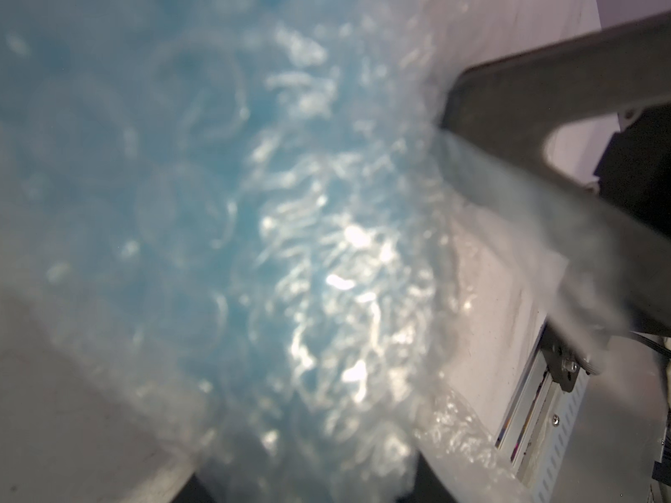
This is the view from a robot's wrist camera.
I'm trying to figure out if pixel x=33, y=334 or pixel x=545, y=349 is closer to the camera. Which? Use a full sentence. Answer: In the depth comparison of pixel x=33, y=334 and pixel x=545, y=349, the closer one is pixel x=33, y=334.
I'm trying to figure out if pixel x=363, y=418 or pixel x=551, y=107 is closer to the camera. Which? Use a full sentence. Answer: In the depth comparison of pixel x=363, y=418 and pixel x=551, y=107, the closer one is pixel x=551, y=107.
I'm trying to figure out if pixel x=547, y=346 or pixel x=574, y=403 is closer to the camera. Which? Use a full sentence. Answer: In the depth comparison of pixel x=547, y=346 and pixel x=574, y=403, the closer one is pixel x=547, y=346.
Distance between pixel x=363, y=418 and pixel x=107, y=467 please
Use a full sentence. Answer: The segment joining pixel x=363, y=418 and pixel x=107, y=467 has a length of 0.082 m.
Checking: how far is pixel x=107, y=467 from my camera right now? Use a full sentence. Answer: Relative to the camera, pixel x=107, y=467 sits at a depth of 0.085 m.
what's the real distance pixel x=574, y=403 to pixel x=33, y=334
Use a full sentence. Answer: The vector from pixel x=574, y=403 to pixel x=33, y=334 has a length of 0.435 m.
